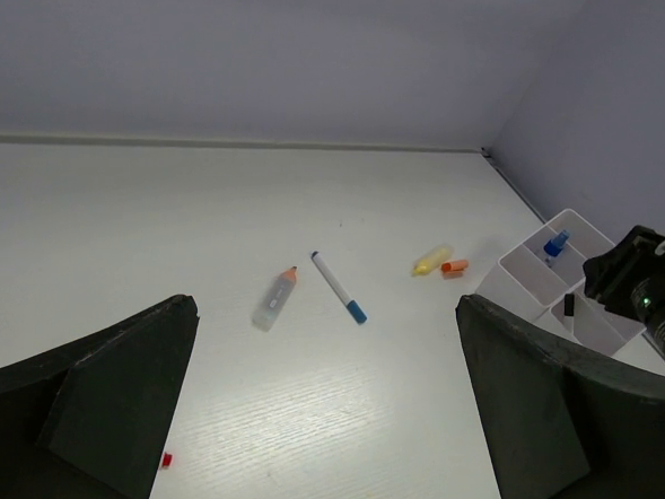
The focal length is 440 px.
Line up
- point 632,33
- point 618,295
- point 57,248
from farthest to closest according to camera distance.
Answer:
point 632,33, point 57,248, point 618,295

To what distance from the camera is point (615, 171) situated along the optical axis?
80.5 centimetres

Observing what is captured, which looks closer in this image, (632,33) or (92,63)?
(92,63)

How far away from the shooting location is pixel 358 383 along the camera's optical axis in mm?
504

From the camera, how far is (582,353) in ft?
0.293

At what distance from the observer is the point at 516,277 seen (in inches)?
25.69

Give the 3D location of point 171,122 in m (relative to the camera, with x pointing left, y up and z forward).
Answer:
(0.256, 0.202, 0.708)

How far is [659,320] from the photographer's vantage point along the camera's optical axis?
403 millimetres

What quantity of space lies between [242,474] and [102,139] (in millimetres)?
524

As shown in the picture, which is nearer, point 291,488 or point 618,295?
point 291,488

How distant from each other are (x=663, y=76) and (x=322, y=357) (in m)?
0.735

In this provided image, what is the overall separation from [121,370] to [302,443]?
37.6 centimetres

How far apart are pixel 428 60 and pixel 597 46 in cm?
32.7

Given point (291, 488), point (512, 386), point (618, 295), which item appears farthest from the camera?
point (618, 295)

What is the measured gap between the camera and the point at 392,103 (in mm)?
846

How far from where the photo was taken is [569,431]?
77mm

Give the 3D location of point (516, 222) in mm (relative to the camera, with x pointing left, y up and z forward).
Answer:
(-357, 51, 847)

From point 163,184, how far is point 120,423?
57.4 centimetres

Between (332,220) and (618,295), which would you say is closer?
(618,295)

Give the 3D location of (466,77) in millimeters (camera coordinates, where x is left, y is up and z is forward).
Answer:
(-266, 340, 866)

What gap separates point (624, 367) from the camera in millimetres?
83

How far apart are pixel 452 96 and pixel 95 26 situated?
0.634 meters

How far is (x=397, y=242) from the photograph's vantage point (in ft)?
2.286
